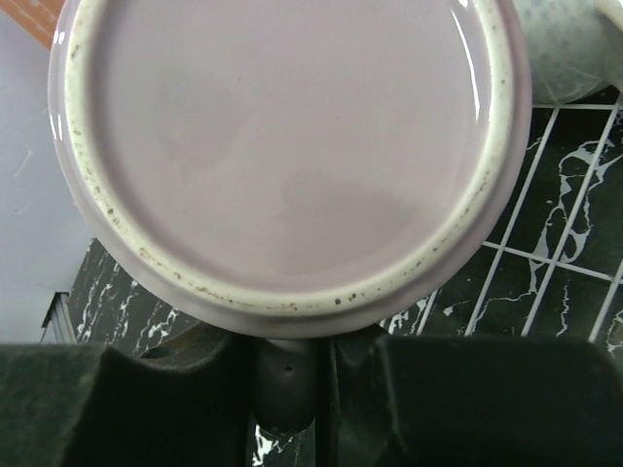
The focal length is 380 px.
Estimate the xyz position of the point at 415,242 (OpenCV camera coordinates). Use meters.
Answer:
(0.021, 0.001, 0.079)

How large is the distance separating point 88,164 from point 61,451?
2.53 inches

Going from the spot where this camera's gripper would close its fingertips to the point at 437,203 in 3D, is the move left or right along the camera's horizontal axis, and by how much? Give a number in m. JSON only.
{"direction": "right", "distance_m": 0.034}

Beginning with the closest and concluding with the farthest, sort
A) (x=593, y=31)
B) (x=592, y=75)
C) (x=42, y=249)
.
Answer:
(x=593, y=31)
(x=592, y=75)
(x=42, y=249)

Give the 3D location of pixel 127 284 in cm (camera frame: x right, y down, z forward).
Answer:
(-30.3, 7.8, 62.2)

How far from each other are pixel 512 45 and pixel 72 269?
3.106 feet

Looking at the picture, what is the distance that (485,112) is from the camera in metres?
0.079

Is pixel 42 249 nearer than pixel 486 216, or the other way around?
pixel 486 216

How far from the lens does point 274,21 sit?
83mm

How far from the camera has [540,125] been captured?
0.835 ft

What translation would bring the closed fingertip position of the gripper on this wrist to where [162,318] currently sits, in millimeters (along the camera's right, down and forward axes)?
(-198, 95, 375)

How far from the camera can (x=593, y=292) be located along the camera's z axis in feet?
0.709

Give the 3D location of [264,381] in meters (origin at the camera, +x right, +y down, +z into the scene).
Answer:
(-0.012, 0.036, 0.095)

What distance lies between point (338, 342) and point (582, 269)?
0.683 feet

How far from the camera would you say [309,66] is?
82 mm

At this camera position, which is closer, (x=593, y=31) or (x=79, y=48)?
(x=79, y=48)

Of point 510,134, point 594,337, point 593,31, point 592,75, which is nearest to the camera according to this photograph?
point 510,134

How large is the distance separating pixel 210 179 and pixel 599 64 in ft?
0.582

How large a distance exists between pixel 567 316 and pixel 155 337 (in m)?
0.486

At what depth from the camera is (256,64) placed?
0.083 meters

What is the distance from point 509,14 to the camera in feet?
0.264

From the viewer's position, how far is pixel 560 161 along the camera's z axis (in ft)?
0.793

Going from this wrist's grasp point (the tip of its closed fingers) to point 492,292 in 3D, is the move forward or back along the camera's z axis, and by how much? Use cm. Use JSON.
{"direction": "forward", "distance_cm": 10.2}

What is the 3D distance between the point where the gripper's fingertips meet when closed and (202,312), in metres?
0.069

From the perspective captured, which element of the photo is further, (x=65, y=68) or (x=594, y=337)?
(x=594, y=337)

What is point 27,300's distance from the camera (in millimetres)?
808

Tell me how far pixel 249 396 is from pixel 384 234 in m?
0.059
